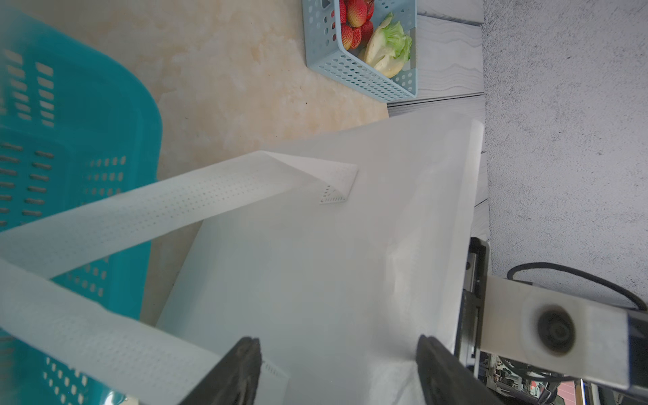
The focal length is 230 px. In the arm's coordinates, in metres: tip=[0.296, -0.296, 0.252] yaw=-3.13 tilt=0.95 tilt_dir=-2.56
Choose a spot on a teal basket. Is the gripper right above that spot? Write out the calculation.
Teal basket: at (87, 105)
Spot straight below the gripper: (167, 262)
Error right in the image: about -0.062 m
Error up in the image: about 0.115 m
Image right, in the arm's axes = (cos(yaw), sin(yaw)) = (cos(-3.13), sin(-3.13)) = (-1.000, -0.012)
Image up, in the arm's axes = (-sin(yaw), cos(yaw)) = (0.012, -1.000)
Move = error right * image right + error up * image up = -0.062 * (-1.000, -0.012) + 0.115 * (0.012, -1.000) = (0.063, -0.114) m
New position = tip + move = (0.296, -0.296) + (0.063, -0.114) = (0.359, -0.410) m
Distance to move = sqrt(0.063^2 + (-0.114)^2) = 0.130 m
Lined up (within 0.02 m)? 0.130 >= 0.02, so no
